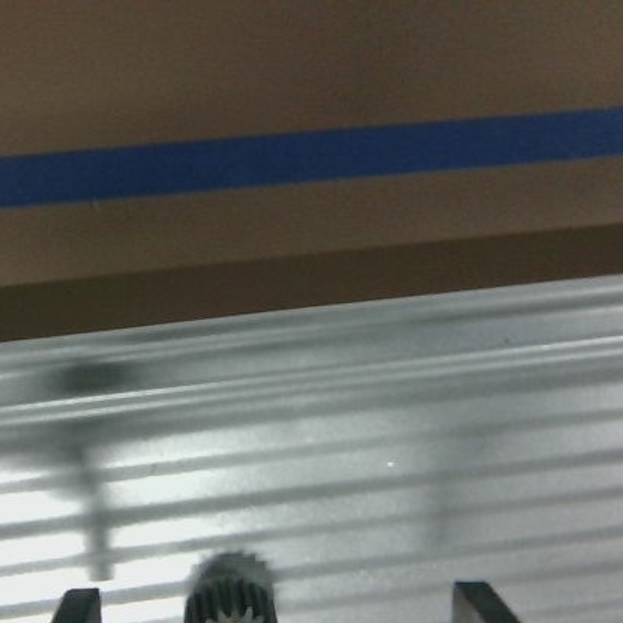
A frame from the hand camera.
1. How should I move, left or right, to get my gripper in line with the ribbed metal tray at pixel 394,449? Reply in plain English.
Going by the photo, right.
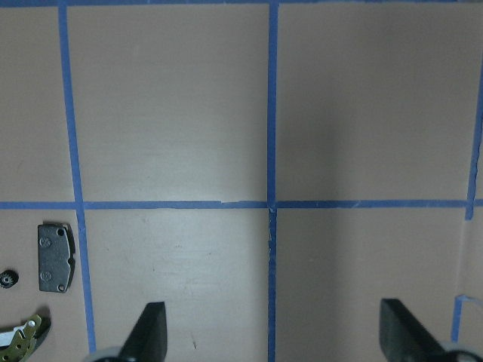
2. How should I move, left or right, to get my gripper in line with the small black toothed bearing gear at pixel 9,278? Reply in plain English.
Going by the photo, left.
